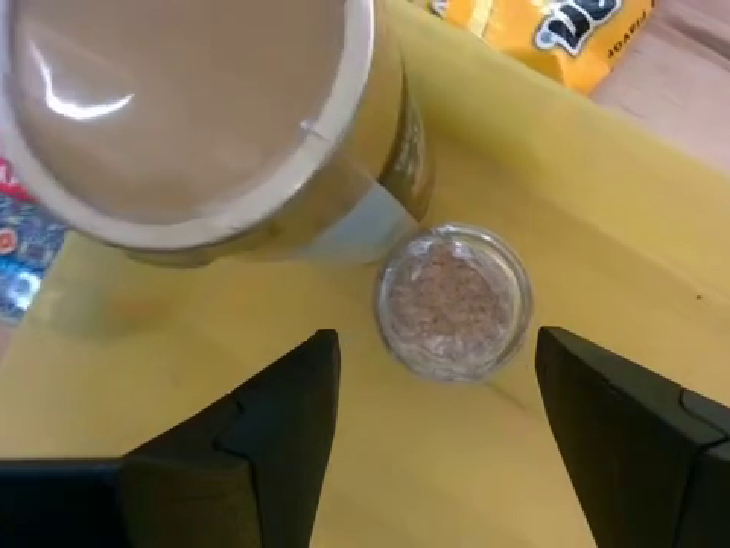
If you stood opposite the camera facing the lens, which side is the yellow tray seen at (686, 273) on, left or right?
left
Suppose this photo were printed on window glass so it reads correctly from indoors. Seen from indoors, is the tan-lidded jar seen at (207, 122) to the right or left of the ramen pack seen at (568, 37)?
left
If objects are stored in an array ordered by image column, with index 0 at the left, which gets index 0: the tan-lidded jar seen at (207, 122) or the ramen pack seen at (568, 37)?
the tan-lidded jar
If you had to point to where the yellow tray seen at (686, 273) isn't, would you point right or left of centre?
left
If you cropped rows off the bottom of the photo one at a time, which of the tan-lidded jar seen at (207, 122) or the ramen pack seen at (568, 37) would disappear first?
the tan-lidded jar
